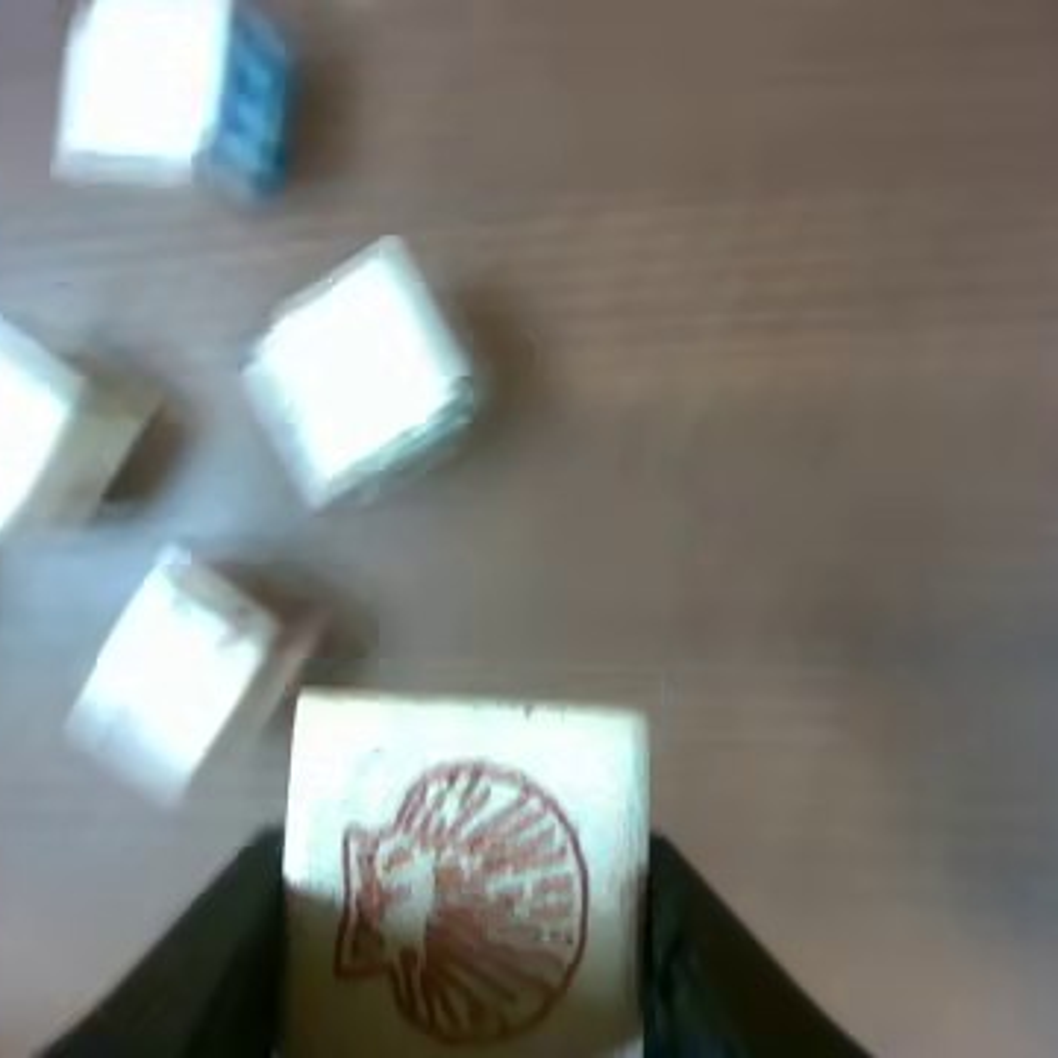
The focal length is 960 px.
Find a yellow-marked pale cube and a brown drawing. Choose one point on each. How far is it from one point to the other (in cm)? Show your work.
Yellow-marked pale cube: pixel (360, 371), depth: about 17.5 cm
Brown drawing: pixel (462, 880), depth: about 8.1 cm
Gap in the image plane: about 6.2 cm
Depth gap = 17.5 - 8.1 = 9.4 cm
Distance = sqrt(gap in the image plane^2 + depth gap^2) = sqrt(6.2^2 + 9.4^2) = 11.3 cm
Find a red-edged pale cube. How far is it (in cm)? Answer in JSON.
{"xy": [24, 430], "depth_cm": 19.2}
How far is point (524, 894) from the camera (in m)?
0.081
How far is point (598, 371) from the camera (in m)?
0.195
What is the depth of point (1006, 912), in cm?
18.3
